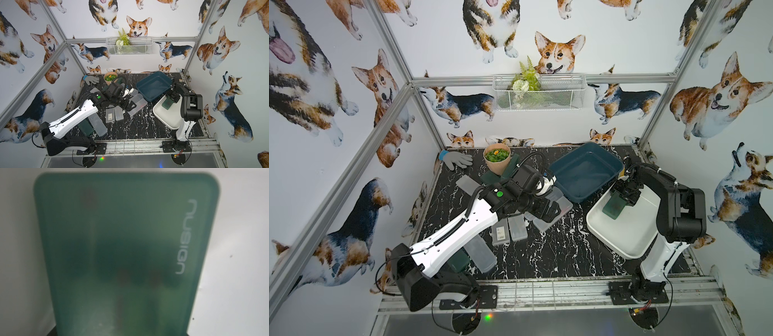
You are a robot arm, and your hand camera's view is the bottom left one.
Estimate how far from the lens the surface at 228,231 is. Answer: about 9.5 centimetres
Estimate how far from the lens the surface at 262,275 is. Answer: about 10.7 centimetres
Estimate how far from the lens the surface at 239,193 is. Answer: about 8.7 centimetres
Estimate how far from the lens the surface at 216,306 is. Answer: about 11.7 centimetres
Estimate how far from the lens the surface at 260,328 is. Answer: about 12.5 centimetres
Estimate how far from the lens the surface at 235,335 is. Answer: about 12.8 centimetres
